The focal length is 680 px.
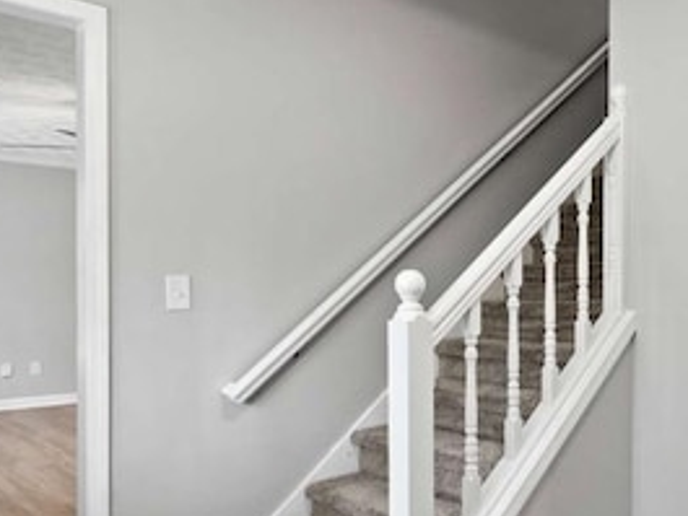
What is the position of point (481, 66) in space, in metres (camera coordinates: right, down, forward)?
(0.72, -0.97, 3.47)

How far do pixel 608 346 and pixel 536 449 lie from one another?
531mm

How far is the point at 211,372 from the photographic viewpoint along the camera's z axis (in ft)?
8.75

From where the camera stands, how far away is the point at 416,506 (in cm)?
186

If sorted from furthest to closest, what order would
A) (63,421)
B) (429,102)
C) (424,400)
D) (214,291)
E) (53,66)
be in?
(63,421) > (53,66) > (429,102) > (214,291) > (424,400)

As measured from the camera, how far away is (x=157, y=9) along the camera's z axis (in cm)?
263

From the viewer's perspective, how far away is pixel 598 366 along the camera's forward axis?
2.33 metres

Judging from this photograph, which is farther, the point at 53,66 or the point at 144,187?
the point at 53,66

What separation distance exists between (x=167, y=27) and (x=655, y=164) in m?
1.80

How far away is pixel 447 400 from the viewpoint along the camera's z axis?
2807mm

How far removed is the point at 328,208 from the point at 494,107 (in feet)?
3.84

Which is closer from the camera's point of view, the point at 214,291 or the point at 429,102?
the point at 214,291

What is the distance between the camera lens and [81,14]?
2490mm

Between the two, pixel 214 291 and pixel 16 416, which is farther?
pixel 16 416

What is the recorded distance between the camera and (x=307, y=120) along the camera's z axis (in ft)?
9.53

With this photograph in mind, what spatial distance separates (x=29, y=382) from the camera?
7.62 m

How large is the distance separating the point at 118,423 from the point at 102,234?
620 millimetres

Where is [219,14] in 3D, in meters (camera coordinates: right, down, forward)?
(-0.40, -0.88, 2.74)

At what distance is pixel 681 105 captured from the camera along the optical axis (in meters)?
2.34

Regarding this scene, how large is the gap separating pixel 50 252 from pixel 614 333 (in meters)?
6.44

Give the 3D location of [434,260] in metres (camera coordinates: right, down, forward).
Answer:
(0.46, 0.02, 3.29)

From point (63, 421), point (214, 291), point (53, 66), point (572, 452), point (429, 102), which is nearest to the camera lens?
point (572, 452)

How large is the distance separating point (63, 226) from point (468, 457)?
21.3ft
